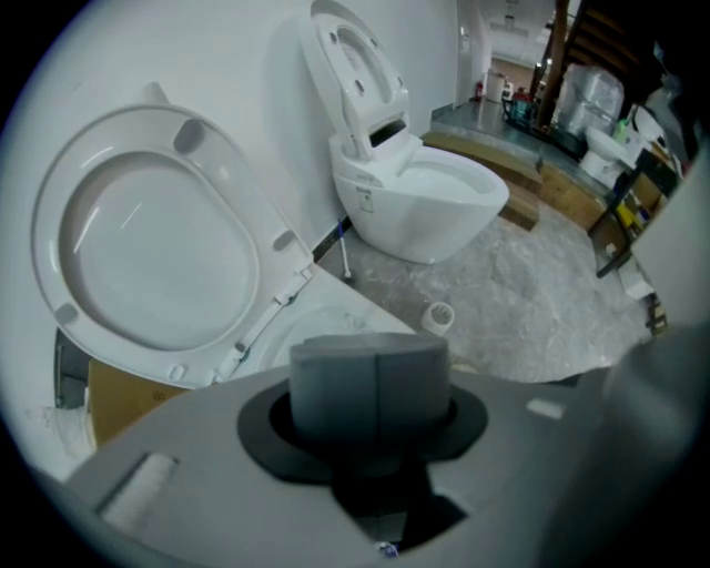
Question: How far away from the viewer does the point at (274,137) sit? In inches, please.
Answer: 15.8

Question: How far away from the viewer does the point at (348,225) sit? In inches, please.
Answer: 36.9

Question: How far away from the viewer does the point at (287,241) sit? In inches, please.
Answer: 10.5

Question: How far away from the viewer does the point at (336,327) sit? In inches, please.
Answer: 15.9

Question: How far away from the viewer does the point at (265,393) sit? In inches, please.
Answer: 2.6

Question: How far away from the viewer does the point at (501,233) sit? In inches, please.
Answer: 31.6

